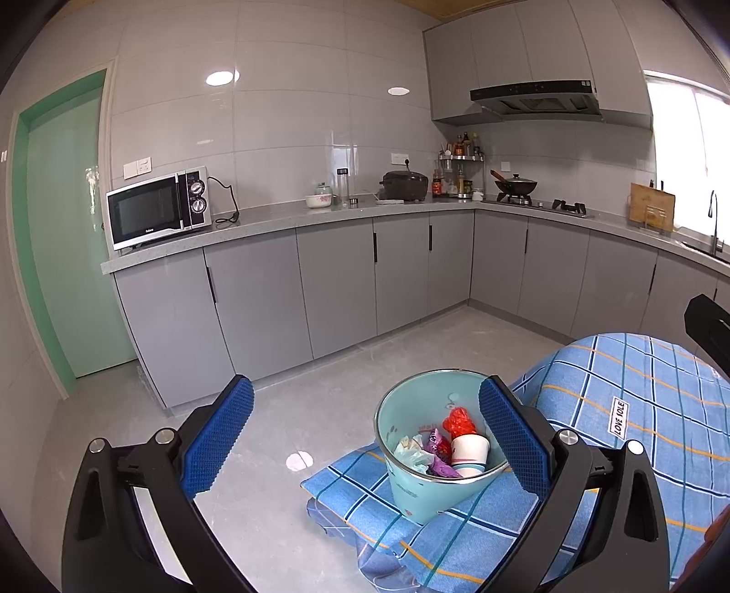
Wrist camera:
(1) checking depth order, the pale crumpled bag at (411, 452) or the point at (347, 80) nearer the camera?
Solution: the pale crumpled bag at (411, 452)
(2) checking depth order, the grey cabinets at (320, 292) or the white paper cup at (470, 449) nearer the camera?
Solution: the white paper cup
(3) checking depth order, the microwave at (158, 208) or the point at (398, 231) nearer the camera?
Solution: the microwave at (158, 208)
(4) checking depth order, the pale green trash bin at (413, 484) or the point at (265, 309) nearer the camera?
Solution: the pale green trash bin at (413, 484)
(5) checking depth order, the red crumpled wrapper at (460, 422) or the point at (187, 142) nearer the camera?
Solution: the red crumpled wrapper at (460, 422)
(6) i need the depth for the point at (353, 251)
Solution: 131.1 cm
